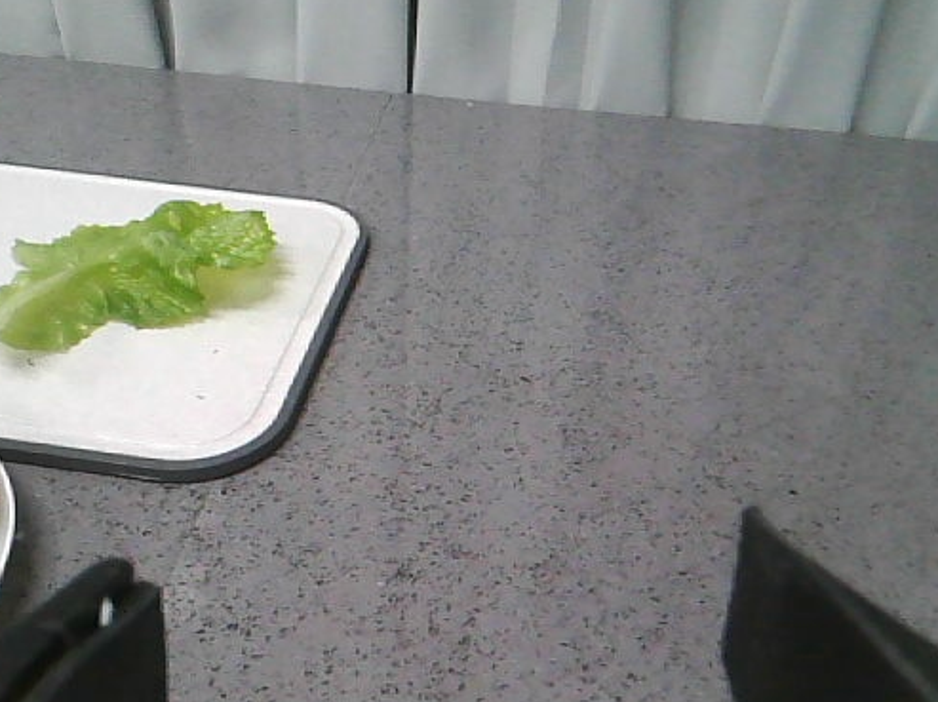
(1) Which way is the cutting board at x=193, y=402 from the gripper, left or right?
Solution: left
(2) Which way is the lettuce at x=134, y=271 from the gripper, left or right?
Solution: left
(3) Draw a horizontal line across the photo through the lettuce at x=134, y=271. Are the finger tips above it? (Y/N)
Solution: N
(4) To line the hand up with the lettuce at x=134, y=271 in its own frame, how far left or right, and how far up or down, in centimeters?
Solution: left 14.9 / down 5.0
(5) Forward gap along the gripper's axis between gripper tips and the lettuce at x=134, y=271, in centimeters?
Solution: 35.3
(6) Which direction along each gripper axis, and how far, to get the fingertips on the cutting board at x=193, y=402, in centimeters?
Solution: left 10.6 / down 9.0 / forward 28.0
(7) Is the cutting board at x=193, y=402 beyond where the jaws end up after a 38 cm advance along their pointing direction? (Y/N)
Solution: N
